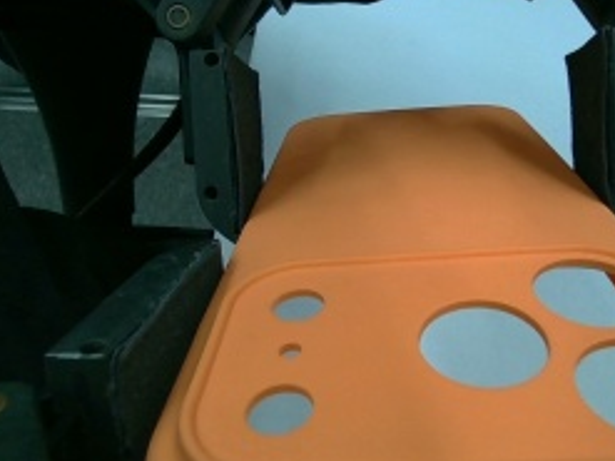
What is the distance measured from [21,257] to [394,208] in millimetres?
218

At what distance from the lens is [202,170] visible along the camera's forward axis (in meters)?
0.107

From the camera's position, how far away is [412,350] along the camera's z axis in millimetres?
70

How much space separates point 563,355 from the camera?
0.063m

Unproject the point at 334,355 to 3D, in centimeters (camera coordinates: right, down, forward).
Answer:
(0.4, 1.6, 7.1)

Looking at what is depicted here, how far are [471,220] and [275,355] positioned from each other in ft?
0.148

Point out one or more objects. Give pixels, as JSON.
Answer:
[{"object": "case", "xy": [449, 312]}]

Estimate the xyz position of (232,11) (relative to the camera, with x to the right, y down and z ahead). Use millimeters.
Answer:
(-16, -48, 122)

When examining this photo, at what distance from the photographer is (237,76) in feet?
0.408

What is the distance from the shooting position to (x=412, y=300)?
7.9cm

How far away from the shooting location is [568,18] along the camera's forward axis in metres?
0.446

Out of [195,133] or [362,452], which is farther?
[195,133]

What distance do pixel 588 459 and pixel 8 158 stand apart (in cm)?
145.9

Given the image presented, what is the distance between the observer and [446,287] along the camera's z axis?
0.080 m

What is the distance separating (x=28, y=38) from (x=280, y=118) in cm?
20.0

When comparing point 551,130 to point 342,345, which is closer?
point 342,345

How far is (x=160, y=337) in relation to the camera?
7.4 centimetres

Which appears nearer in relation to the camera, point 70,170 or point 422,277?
point 422,277
